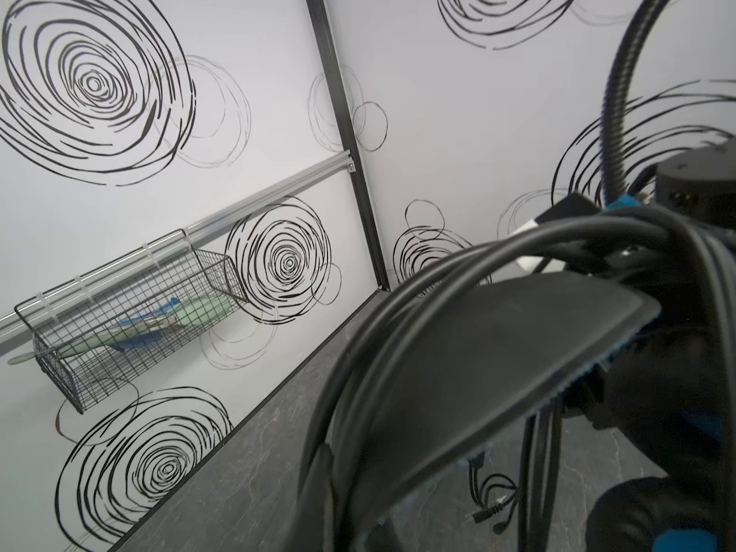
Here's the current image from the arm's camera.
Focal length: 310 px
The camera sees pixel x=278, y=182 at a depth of 75.0 cm.
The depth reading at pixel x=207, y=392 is 67.3 cm.
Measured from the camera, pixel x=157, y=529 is 53.1 cm away.
